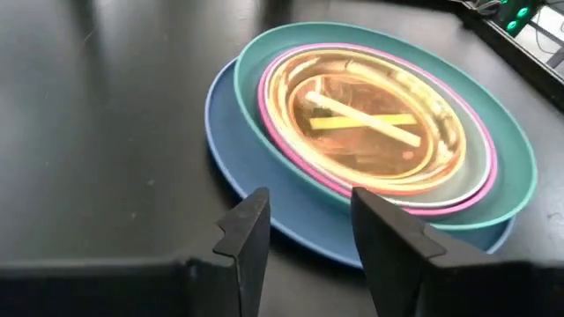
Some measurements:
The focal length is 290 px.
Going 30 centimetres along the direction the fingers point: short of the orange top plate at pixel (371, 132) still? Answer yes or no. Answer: no
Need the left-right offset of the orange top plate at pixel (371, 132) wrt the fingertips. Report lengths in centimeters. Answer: right: 6.4
